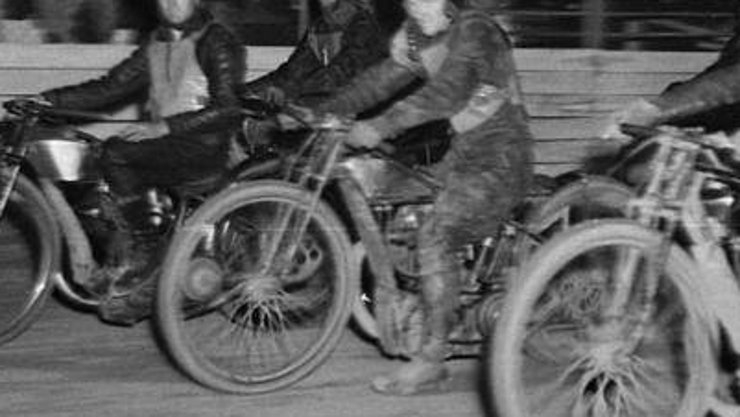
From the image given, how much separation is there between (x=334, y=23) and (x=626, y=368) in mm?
3279

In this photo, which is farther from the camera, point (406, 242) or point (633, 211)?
point (406, 242)

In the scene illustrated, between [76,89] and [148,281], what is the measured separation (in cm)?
91

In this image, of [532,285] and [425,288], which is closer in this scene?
[532,285]

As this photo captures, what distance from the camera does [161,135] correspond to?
7227mm

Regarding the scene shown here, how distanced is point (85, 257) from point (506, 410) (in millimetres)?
2739

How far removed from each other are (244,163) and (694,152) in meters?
2.62

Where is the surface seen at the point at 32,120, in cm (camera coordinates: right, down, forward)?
(-131, -34, 711)

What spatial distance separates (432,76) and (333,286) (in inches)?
33.1

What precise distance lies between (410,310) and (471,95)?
824mm

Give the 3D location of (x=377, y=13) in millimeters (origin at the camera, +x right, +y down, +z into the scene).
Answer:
(45, -1196, 11147)

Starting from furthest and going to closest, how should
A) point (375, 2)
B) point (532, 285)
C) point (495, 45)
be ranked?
point (375, 2) → point (495, 45) → point (532, 285)

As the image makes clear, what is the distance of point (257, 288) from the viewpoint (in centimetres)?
656

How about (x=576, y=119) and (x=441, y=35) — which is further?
(x=576, y=119)

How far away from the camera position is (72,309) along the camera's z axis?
26.5 feet

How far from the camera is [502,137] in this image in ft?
21.4

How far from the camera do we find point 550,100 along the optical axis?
11939 mm

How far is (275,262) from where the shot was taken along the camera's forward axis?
21.5 ft

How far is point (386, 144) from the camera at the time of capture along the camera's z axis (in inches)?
284

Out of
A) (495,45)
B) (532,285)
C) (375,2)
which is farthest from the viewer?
(375,2)

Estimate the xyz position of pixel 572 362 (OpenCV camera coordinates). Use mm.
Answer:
(594, 452, 5299)

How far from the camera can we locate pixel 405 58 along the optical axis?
6.75 meters

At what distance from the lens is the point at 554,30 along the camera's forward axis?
39.3 ft
